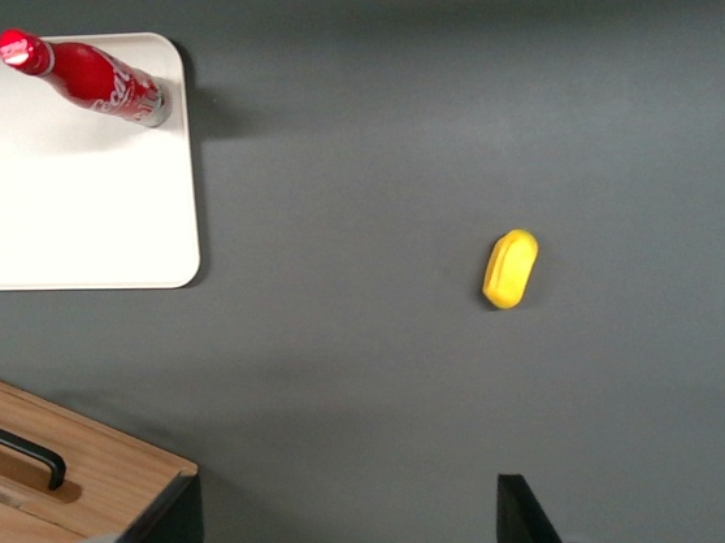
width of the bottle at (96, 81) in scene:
49 mm.
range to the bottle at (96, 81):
416 mm.
